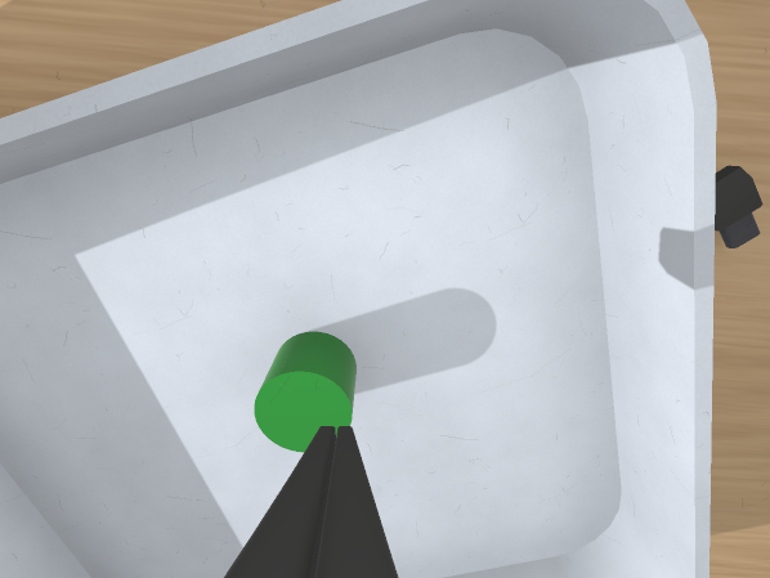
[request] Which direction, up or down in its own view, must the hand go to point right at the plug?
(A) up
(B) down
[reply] A
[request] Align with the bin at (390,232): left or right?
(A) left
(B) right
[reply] B
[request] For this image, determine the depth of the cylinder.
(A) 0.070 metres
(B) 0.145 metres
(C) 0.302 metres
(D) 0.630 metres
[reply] B
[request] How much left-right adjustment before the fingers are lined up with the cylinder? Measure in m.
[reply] Left 0.017 metres
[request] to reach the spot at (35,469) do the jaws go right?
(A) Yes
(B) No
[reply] B
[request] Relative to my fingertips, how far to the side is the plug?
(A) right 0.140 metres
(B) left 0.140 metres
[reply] A
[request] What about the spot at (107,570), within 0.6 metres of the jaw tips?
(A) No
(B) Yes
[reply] B
